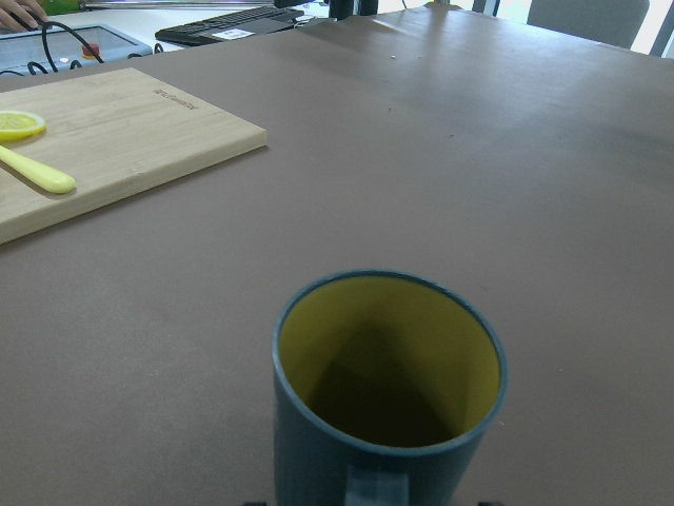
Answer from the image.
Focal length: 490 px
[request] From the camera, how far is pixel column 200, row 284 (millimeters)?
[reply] Around 327 mm.
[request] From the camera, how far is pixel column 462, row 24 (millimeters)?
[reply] Around 1107 mm.
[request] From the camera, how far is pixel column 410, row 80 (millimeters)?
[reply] Around 732 mm.
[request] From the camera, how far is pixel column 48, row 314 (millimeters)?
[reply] Around 292 mm.
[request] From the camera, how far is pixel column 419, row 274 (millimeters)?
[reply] Around 360 mm.
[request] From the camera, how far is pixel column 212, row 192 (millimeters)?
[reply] Around 422 mm.
